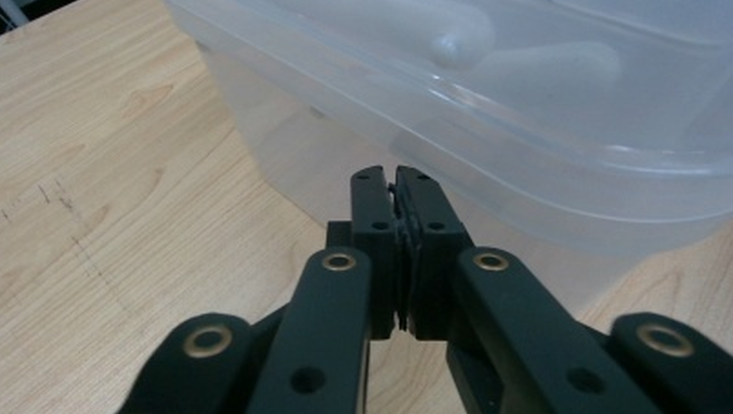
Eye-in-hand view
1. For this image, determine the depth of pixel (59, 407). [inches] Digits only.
6.0
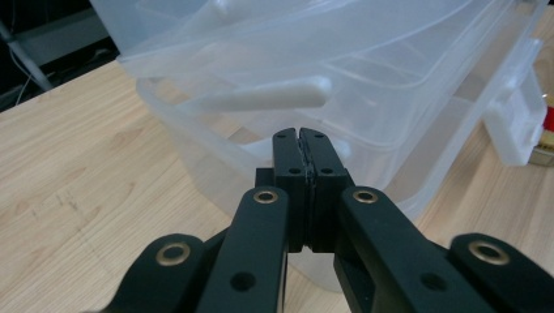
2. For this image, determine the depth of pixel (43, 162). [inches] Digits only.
11.2
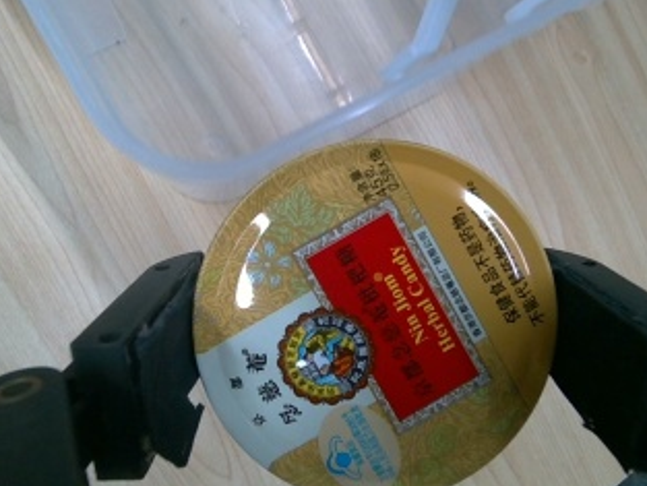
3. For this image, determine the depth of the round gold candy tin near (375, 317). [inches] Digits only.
3.2
